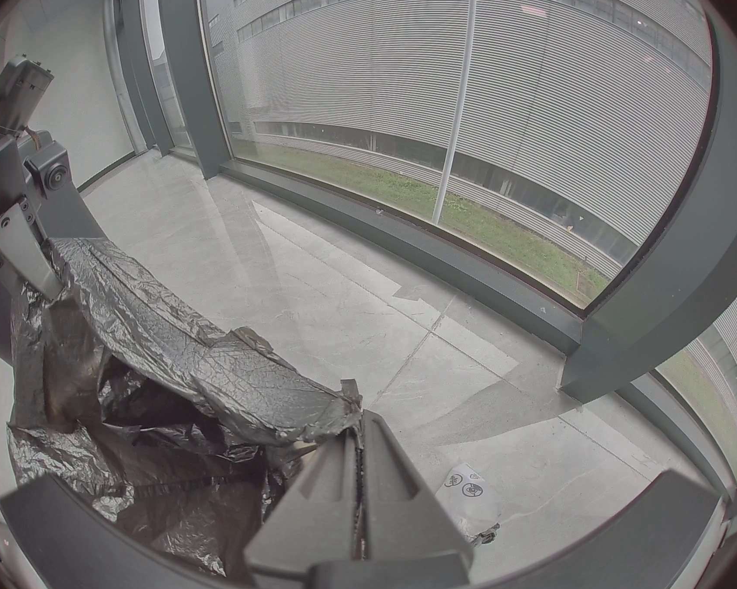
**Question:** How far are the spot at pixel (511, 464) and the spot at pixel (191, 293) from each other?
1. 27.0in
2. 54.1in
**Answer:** 1

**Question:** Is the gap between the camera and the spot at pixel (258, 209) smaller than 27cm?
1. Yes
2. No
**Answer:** 2

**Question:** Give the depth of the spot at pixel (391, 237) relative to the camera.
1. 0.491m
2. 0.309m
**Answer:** 1

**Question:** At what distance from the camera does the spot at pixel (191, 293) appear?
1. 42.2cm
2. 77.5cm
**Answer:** 1

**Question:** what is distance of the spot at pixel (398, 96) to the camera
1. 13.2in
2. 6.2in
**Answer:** 1

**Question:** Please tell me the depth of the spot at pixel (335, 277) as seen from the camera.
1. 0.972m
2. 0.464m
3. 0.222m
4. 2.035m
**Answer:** 2

